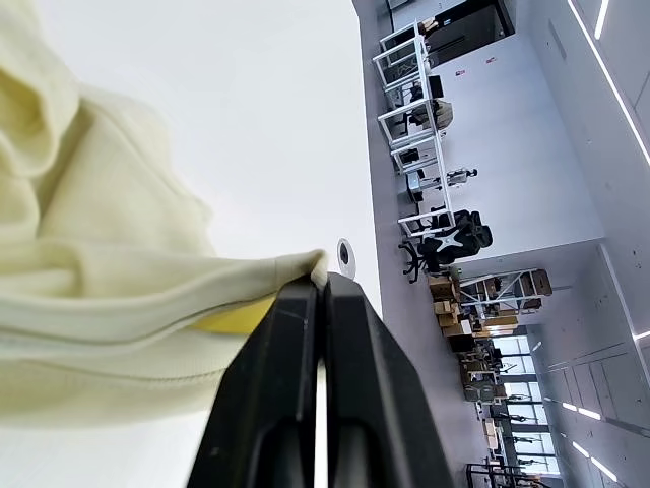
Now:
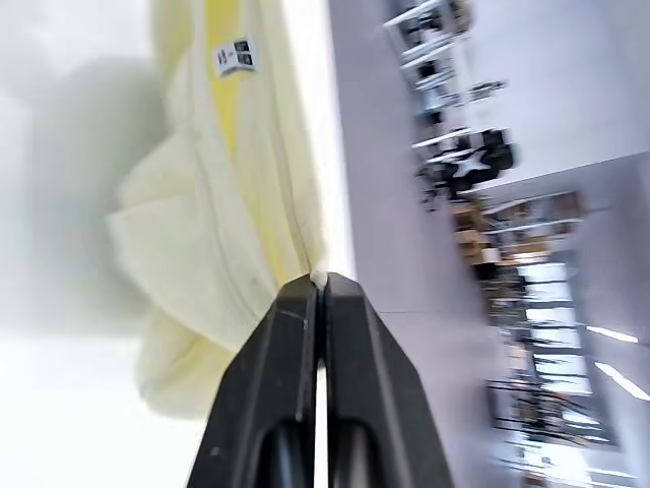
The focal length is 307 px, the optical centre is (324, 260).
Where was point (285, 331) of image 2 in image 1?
on the gripper
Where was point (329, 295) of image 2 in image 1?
on the gripper
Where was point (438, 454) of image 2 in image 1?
on the gripper
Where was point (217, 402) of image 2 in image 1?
on the gripper
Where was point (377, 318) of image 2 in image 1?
on the gripper
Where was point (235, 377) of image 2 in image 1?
on the gripper
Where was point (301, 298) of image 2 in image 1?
on the gripper
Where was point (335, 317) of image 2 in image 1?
on the gripper
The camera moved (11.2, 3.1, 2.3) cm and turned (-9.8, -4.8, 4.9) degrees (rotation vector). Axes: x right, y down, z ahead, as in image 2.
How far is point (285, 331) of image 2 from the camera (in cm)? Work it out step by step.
Same point in image 1: it moves with the camera, so can't triangulate
Depth by eye: about 6.5 cm
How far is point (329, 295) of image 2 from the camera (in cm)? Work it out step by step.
Same point in image 1: it moves with the camera, so can't triangulate
Depth by eye: about 7.6 cm
